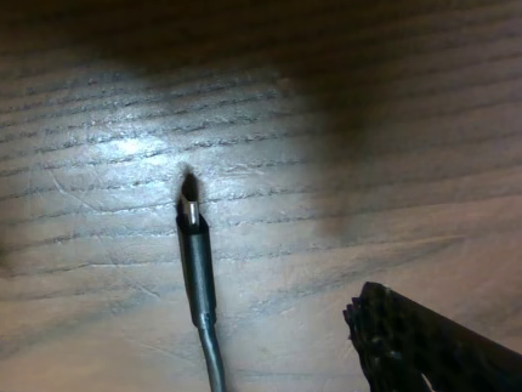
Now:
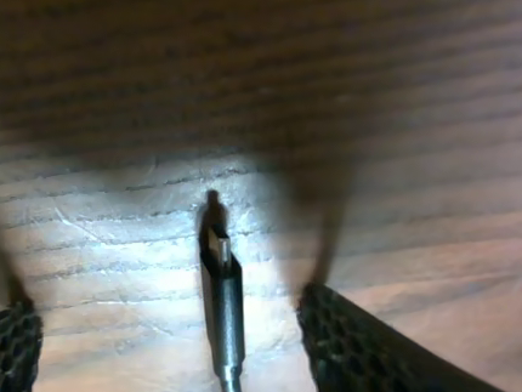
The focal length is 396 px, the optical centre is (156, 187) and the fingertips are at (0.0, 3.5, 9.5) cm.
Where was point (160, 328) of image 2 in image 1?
[148, 290]
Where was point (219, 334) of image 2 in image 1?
[192, 286]
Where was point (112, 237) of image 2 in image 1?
[101, 204]
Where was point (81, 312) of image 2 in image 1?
[79, 275]
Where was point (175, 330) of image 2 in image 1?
[162, 292]
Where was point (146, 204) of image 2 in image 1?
[128, 175]
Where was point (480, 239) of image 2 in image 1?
[423, 204]
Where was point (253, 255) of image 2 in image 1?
[223, 220]
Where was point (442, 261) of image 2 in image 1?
[392, 225]
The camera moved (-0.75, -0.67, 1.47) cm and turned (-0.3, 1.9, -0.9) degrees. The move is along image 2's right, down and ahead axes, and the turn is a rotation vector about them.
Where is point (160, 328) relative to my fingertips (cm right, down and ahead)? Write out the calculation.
In image 1: (148, 290)
Lens distortion: small
Corrected for the turn = (148, 290) rotated by (0.3, -1.9, 0.9) degrees = (133, 288)
Shift in y = 288 - 328 = -40 px
Pixels from centre = 288 - 187 = 101 px
Depth = (focal length * move down - pixels from centre * move ahead) / shift = (396 * (-0.67) - 101 * 1.47) / (-40) = (-265.32 - 148.47) / (-40) = -413.79 / (-40) = 10.3 cm
Right of the camera = (x - centre x) * depth / focal length = (160 - 156) * 10.3 / 396 = 0.1 cm
Down from the camera = (y - centre y) * depth / focal length = (328 - 187) * 10.3 / 396 = 3.7 cm
From the fingertips = (right, down, depth) - fingertips = (0.1, 3.7, 10.3) - (0.0, 3.5, 9.5) = (0.1, 0.2, 0.8) cm
Between the fingers? maybe
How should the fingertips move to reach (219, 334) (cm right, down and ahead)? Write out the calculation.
In image 1: (192, 286)
Lens distortion: small
Corrected for the turn = (192, 286) rotated by (0.3, -1.9, 0.9) degrees = (177, 284)
Shift in y = 284 - 334 = -50 px
Pixels from centre = 284 - 187 = 97 px
Depth = (focal length * move down - pixels from centre * move ahead) / shift = (396 * (-0.67) - 97 * 1.47) / (-50) = (-265.32 - 142.59) / (-50) = -407.91 / (-50) = 8.2 cm
Right of the camera = (x - centre x) * depth / focal length = (219 - 156) * 8.2 / 396 = 1.3 cm
Down from the camera = (y - centre y) * depth / focal length = (334 - 187) * 8.2 / 396 = 3.0 cm
From the fingertips = (right, down, depth) - fingertips = (1.3, 3.0, 8.2) - (0.0, 3.5, 9.5) = (1.3, -0.5, -1.3) cm
Between the fingers? yes
